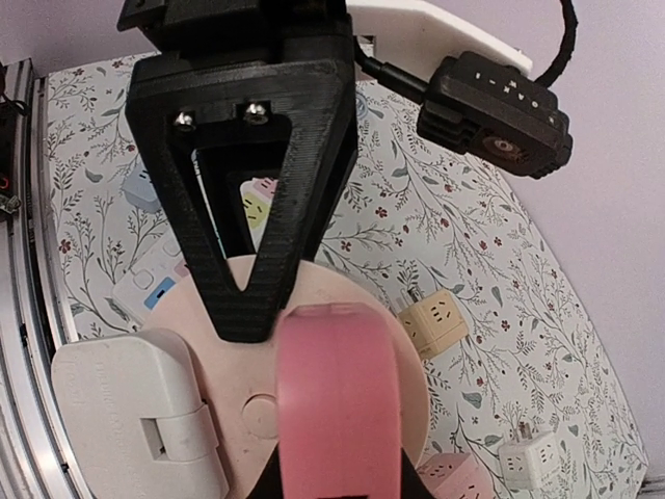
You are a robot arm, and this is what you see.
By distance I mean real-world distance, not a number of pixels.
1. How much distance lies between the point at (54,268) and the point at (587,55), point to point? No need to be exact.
775 millimeters
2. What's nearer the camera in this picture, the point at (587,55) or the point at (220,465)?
The point at (220,465)
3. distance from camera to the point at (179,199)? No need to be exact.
93 millimeters
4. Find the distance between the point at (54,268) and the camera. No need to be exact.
276 millimeters
